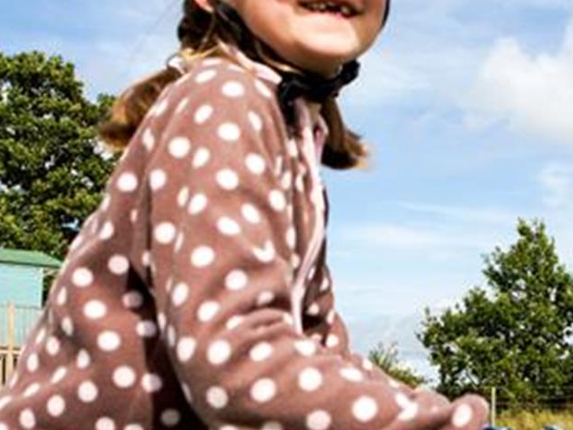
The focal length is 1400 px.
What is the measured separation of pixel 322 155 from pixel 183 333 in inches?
24.4

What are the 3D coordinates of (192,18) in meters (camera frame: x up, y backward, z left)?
(0.29, -2.09, 0.14)

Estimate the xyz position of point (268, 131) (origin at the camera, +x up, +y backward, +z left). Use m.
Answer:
(0.10, -1.72, 0.02)

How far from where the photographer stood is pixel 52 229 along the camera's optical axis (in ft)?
162

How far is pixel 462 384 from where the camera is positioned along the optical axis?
49.7 metres

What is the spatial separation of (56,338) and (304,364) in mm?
433

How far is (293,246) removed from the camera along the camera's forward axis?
5.69ft

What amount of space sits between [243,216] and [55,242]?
156ft

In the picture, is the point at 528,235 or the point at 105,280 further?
the point at 528,235

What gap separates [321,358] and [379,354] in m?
39.7

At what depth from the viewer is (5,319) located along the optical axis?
39706 mm

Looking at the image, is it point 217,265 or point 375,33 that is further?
point 375,33

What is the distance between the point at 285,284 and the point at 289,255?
7 cm

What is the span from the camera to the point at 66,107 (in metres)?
51.5

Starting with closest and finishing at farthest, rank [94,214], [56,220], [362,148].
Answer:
[94,214], [362,148], [56,220]

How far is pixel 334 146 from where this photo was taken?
2203 mm

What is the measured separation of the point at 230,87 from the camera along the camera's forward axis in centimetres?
173

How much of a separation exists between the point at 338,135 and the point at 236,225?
0.62 meters

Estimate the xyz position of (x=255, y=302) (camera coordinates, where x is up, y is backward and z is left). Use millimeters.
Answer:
(-99, -1582, 34)

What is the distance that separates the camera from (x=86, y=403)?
1.78 m

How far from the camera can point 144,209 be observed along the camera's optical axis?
174cm

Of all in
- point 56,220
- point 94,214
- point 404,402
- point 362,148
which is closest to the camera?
point 404,402
